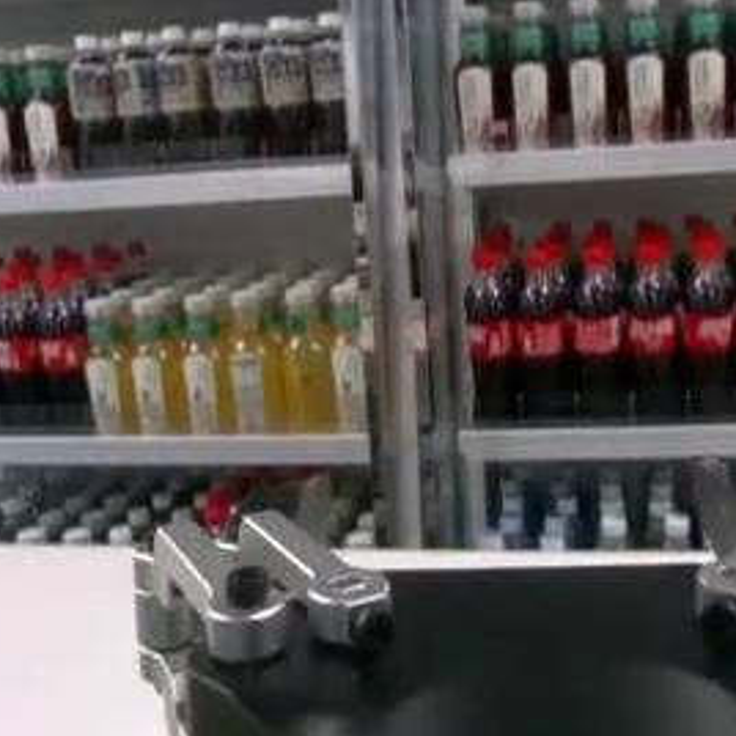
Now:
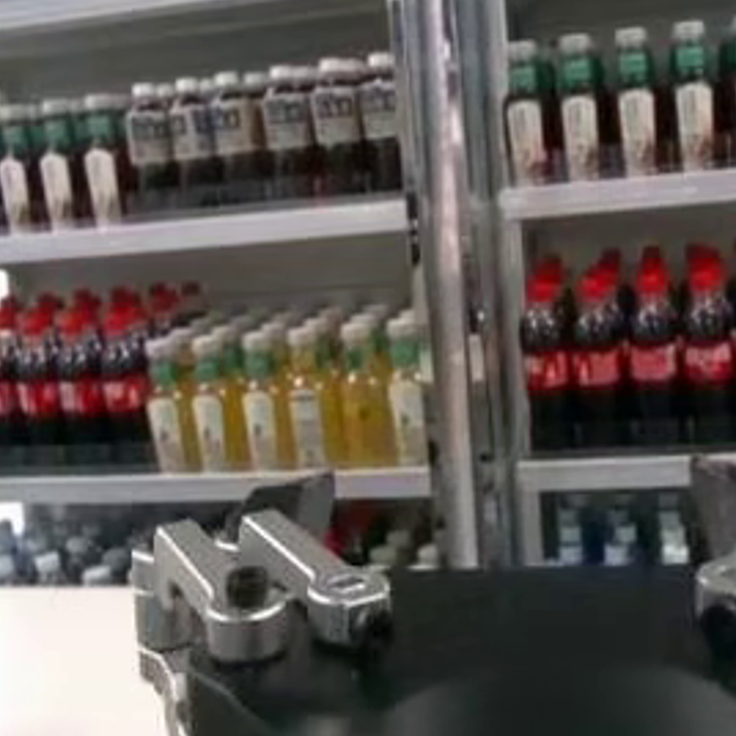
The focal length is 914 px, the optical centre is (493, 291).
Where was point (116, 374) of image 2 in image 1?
[54, 334]
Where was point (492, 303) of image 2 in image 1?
[441, 271]
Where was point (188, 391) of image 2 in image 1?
[127, 352]
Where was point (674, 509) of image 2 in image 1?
[615, 483]
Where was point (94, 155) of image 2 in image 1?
[34, 108]
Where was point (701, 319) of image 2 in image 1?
[646, 293]
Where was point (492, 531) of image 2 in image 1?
[433, 500]
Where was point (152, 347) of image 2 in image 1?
[91, 307]
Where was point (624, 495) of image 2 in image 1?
[568, 468]
